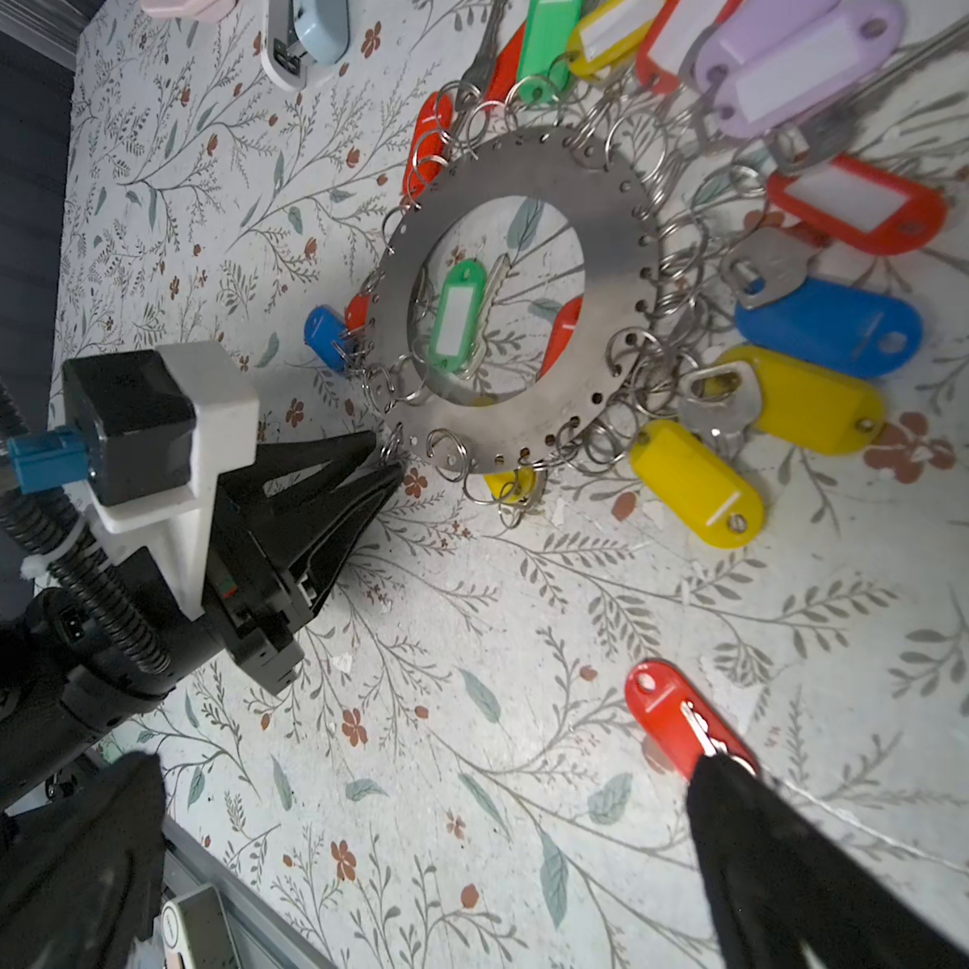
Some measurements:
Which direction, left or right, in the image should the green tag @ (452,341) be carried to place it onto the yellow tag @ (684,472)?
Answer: right
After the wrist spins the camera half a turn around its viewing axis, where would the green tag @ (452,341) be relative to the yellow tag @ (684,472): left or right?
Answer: right
